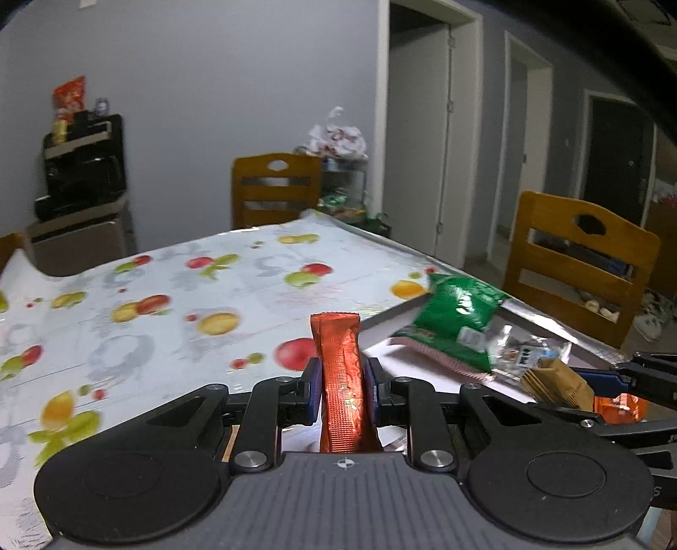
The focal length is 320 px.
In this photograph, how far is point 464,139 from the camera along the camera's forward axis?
6.965 ft

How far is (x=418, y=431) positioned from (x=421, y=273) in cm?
46.2

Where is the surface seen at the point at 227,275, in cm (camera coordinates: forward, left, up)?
(51.7, 20.3, 2.3)

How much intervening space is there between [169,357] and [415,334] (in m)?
0.281

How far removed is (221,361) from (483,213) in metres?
2.583

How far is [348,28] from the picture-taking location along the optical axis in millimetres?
1275

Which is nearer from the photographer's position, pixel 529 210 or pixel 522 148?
pixel 529 210

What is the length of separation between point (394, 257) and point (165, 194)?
3.899ft

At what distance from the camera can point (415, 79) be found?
2.214m

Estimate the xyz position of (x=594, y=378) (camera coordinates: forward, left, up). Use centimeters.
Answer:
(15.4, -16.3, -5.8)

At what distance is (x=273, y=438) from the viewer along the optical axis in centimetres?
6.7

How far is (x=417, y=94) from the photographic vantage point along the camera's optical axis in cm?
226.7

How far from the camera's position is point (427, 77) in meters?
2.122

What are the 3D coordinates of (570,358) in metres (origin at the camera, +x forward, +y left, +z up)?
(0.297, -0.262, -0.082)

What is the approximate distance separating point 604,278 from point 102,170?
1714mm

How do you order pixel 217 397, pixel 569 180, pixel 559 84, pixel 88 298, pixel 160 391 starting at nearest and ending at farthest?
pixel 217 397 < pixel 160 391 < pixel 88 298 < pixel 559 84 < pixel 569 180

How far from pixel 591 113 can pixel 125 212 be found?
177.85 inches

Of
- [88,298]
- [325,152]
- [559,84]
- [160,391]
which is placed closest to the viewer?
[160,391]

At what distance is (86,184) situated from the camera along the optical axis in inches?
34.82

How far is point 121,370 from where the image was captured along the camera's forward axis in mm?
293

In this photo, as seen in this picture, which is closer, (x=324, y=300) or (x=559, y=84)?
(x=324, y=300)

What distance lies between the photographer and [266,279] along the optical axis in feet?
1.666

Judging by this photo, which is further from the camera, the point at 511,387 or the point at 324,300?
the point at 324,300
